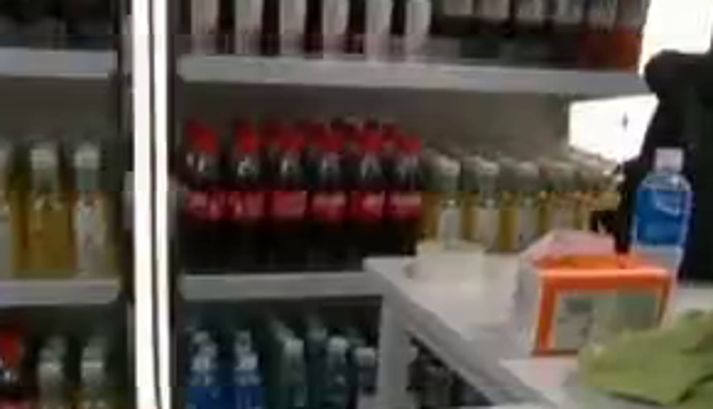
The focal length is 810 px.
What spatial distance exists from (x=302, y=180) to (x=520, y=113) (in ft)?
2.213

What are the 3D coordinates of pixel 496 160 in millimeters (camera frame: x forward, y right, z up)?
(1521, 253, 76)

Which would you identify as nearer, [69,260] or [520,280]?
[520,280]

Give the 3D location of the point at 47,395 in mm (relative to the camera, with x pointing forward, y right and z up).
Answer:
(1291, -513, -316)

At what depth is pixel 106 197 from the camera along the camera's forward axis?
130.5cm

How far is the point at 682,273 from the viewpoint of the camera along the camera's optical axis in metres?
1.249

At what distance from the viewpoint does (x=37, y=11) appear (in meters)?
1.290

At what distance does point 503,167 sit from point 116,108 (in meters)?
0.770

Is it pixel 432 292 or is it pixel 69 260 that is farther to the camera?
pixel 69 260

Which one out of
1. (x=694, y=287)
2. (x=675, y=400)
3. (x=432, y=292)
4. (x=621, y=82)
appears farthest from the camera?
(x=621, y=82)

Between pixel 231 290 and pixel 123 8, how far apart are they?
46.6cm

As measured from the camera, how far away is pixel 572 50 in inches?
61.21

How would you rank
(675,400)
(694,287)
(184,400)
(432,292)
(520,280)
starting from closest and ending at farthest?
1. (675,400)
2. (520,280)
3. (432,292)
4. (694,287)
5. (184,400)

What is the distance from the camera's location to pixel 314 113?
5.554 ft

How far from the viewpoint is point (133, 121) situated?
115.9 centimetres

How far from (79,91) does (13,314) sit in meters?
0.465

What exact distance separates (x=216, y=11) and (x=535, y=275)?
74.9cm

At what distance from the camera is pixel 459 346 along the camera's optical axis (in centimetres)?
91.1

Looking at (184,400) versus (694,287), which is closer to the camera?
(694,287)

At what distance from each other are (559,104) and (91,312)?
111.2 centimetres

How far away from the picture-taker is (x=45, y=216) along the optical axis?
1.276m

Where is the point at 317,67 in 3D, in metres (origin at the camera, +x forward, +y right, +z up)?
(1.362, -0.067, 0.220)

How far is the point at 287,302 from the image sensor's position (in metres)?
1.584
